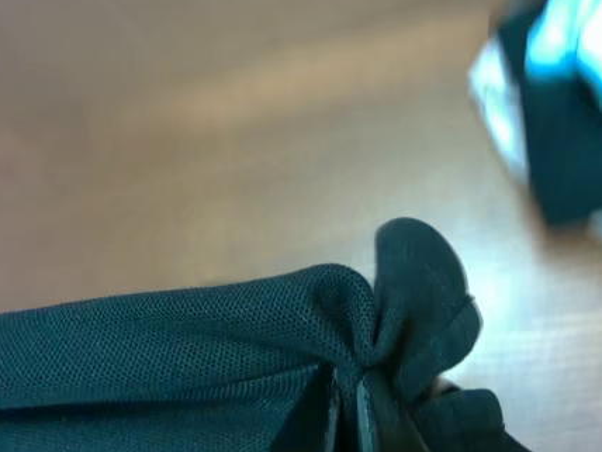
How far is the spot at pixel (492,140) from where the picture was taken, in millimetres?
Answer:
442 millimetres
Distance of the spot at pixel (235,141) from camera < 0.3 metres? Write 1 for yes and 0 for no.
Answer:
0
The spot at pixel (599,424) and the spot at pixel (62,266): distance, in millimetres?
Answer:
576 millimetres
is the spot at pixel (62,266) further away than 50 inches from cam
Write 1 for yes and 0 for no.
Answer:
0
